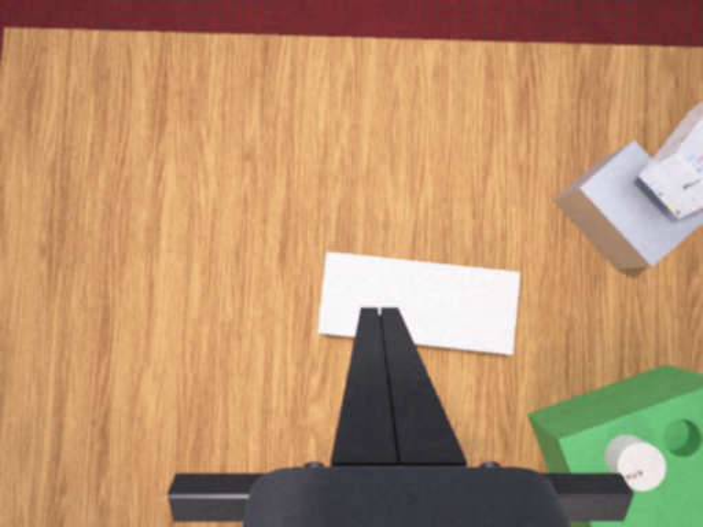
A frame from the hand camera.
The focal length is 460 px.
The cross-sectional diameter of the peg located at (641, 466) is 34 mm.
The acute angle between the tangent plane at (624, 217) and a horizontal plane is 0 degrees.
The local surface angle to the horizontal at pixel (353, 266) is 0 degrees.
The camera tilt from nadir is 3 degrees.
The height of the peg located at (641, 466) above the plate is 19 mm.
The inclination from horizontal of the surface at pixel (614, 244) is 90 degrees.
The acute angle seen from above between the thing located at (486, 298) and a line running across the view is 6 degrees.
